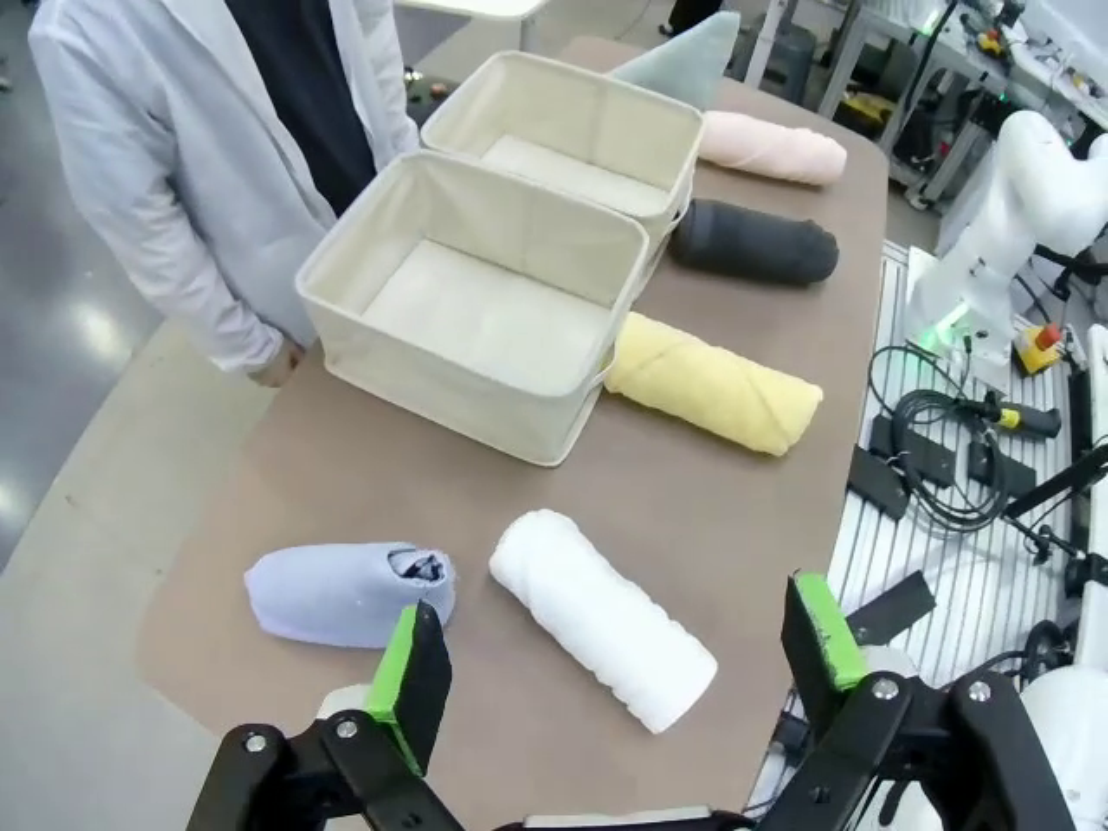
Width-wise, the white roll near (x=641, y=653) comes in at 75 millimeters.
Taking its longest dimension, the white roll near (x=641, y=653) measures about 209 millimeters.
